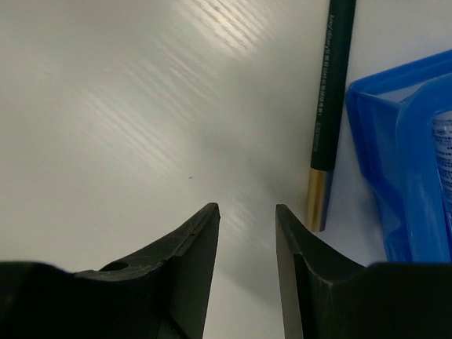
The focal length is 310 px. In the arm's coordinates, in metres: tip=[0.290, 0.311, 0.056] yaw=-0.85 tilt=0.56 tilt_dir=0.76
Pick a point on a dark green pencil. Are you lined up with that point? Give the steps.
Dark green pencil: at (342, 1)
Going straight down, the gripper lands at: (250, 183)
Gap right in the picture ≈ 0.046 m
Gap up in the picture ≈ 0.098 m
Picture right, in the arm's axes = (cos(yaw), sin(yaw)) = (cos(-0.85), sin(-0.85)) = (0.660, -0.751)
Picture up, in the arm's axes = (-sin(yaw), cos(yaw)) = (0.751, 0.660)
Move = gap right * picture right + gap up * picture up = 0.046 * (0.660, -0.751) + 0.098 * (0.751, 0.660) = (0.104, 0.030) m
Target = tip + move = (0.290, 0.311) + (0.104, 0.030) = (0.394, 0.341) m
Length of the move = sqrt(0.104^2 + 0.030^2) = 0.108 m
Lined up (within 0.02 m)? 0.108 >= 0.02, so no
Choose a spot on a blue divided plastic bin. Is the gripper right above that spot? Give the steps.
Blue divided plastic bin: at (405, 165)
Going straight down, the gripper lands at: (250, 183)
Gap right in the picture ≈ 0.054 m
Gap up in the picture ≈ 0.035 m
Picture right, in the arm's axes = (cos(yaw), sin(yaw)) = (cos(-0.85), sin(-0.85)) = (0.660, -0.751)
Picture up, in the arm's axes = (-sin(yaw), cos(yaw)) = (0.751, 0.660)
Move = gap right * picture right + gap up * picture up = 0.054 * (0.660, -0.751) + 0.035 * (0.751, 0.660) = (0.062, -0.017) m
Target = tip + move = (0.290, 0.311) + (0.062, -0.017) = (0.352, 0.294) m
Length of the move = sqrt(0.062^2 + (-0.017)^2) = 0.064 m
Lined up (within 0.02 m)? 0.064 >= 0.02, so no
